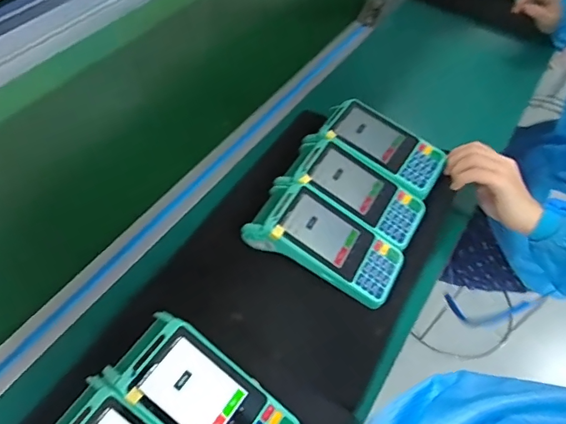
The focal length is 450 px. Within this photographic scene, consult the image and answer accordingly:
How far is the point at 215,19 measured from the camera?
3.269 ft

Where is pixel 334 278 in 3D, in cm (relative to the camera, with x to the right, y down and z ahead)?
(5.4, 7.0, 46.8)

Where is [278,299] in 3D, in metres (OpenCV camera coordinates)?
(-0.005, 0.093, 0.470)

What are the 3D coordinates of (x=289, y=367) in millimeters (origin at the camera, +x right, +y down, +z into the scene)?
(7, 154, 442)

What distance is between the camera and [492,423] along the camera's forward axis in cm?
27.6

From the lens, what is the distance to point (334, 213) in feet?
1.62

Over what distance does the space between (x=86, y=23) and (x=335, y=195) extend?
32.1cm

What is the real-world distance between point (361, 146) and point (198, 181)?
0.22 m

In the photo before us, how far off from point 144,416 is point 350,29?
740 mm

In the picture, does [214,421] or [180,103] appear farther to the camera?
[180,103]

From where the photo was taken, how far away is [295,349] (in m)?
0.45

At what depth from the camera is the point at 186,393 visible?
14.76 inches

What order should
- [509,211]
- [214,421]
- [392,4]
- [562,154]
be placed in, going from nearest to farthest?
[214,421] < [509,211] < [562,154] < [392,4]

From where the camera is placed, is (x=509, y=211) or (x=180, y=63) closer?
(x=509, y=211)

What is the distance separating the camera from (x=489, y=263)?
80.1cm

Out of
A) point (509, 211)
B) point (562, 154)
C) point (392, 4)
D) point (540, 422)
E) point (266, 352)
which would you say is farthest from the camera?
point (392, 4)

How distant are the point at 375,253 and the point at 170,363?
0.780ft

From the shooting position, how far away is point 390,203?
0.52 metres

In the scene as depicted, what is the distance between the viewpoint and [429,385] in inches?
13.83

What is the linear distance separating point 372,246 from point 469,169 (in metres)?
0.14

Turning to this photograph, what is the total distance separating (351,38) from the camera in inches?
30.52

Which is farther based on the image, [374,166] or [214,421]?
[374,166]

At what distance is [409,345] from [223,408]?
0.95m
